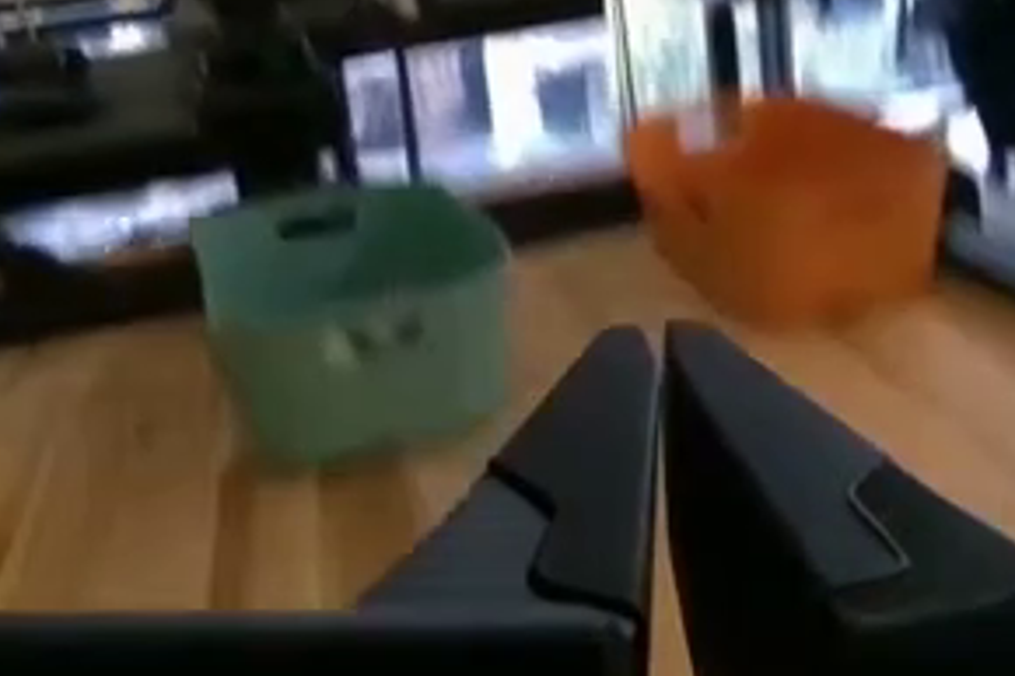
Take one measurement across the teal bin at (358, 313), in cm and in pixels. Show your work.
Physical span ≈ 13.1 cm
Edges: (214, 346), (503, 293)
Span in pixels = sqrt((503 - 214)^2 + (346 - 293)^2) = 294 px
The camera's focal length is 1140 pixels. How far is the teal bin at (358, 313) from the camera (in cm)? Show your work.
Distance from the camera = focal length * physical span / span in pixels = 1140 * 13.1 / 294 = 50.8 cm
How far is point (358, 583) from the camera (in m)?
0.43
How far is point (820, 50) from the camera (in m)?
3.73
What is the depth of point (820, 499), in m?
0.07
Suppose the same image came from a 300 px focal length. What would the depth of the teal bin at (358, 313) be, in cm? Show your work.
Distance from the camera = focal length * physical span / span in pixels = 300 * 13.1 / 294 = 13.4 cm
